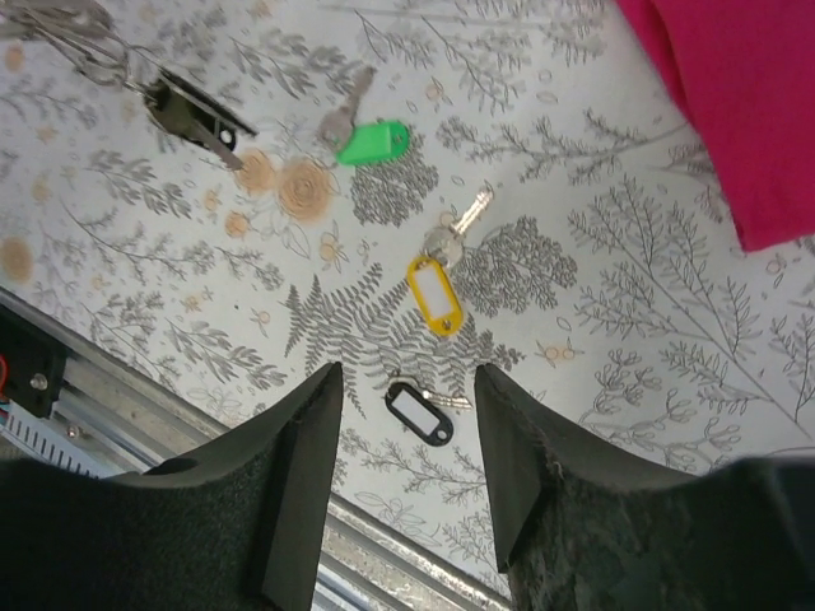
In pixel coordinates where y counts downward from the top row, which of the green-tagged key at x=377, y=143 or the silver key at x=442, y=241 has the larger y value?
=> the silver key
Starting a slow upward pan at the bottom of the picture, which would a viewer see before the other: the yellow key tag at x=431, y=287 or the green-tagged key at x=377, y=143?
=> the yellow key tag
